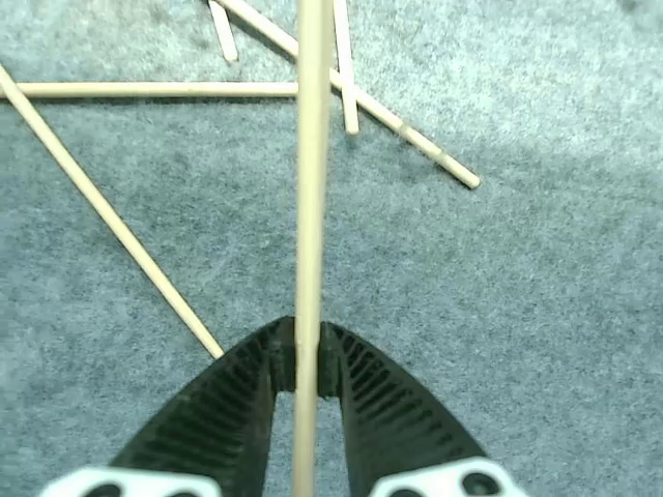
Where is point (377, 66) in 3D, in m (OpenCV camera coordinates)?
(0.016, -0.083, 0.212)

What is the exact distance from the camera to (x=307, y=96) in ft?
0.346

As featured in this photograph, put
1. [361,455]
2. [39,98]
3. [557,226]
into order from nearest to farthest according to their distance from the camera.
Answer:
[361,455] < [39,98] < [557,226]

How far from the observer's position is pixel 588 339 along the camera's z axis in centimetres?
23.2

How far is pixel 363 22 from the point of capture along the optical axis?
0.210 meters

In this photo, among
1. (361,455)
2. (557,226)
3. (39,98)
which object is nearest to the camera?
(361,455)

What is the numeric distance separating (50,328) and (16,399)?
3.6cm

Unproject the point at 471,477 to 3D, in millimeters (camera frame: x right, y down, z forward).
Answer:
(21, 36, 75)

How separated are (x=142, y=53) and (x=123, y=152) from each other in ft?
0.142

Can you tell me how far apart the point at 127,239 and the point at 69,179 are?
0.036 metres

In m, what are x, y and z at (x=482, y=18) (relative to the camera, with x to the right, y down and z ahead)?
(0.064, -0.106, 0.215)

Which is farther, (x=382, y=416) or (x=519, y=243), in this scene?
(x=519, y=243)

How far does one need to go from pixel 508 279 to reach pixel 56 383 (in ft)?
0.699

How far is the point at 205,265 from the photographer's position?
21.1 cm

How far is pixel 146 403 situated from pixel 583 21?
0.269 m

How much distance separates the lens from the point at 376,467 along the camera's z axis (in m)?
0.082

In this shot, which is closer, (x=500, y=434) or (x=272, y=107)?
(x=272, y=107)

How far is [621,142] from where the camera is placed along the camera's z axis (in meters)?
0.226

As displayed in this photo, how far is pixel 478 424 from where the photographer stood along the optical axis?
230mm

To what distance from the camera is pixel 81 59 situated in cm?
19.9

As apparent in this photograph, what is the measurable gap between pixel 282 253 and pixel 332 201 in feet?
0.108

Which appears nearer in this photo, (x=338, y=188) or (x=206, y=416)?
(x=206, y=416)

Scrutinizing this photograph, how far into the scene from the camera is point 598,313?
0.759 ft
